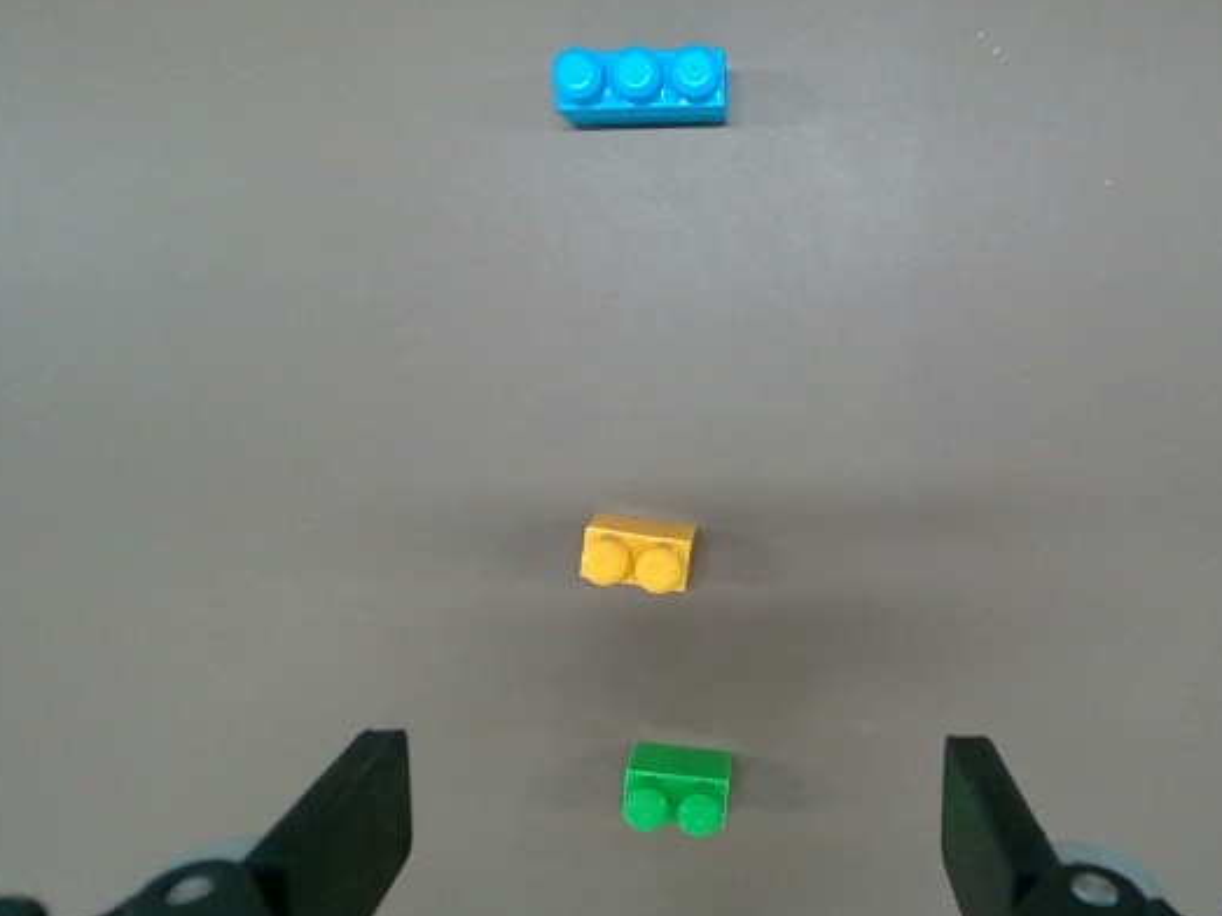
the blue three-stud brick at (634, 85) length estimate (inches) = 3.7
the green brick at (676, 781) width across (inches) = 2.5
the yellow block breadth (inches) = 1.5
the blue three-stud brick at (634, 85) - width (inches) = 1.8
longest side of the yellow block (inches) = 2.3
